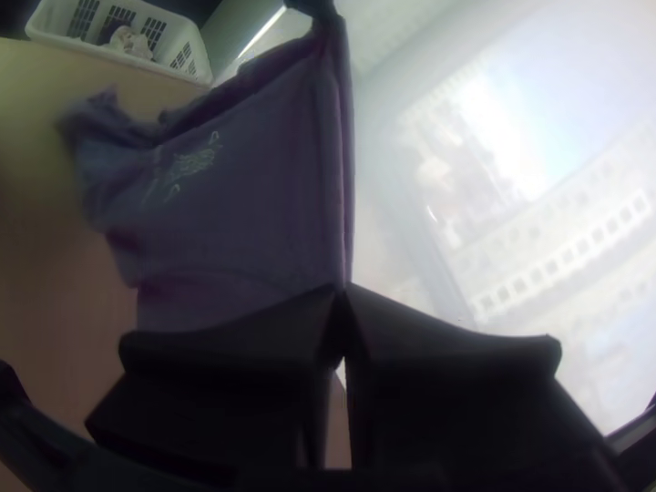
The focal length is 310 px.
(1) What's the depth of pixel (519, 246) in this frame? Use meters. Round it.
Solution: Maybe 0.58 metres.
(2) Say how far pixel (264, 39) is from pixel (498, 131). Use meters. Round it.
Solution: About 0.89 metres.
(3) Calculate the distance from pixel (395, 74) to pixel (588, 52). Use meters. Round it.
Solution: That's roughly 0.51 metres.
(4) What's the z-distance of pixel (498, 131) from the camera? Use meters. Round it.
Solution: Close to 0.58 metres.
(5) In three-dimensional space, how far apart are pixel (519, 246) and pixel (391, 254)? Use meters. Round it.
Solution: Just about 0.32 metres.
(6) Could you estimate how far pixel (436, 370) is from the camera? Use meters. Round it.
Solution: Depth: 0.04 metres.
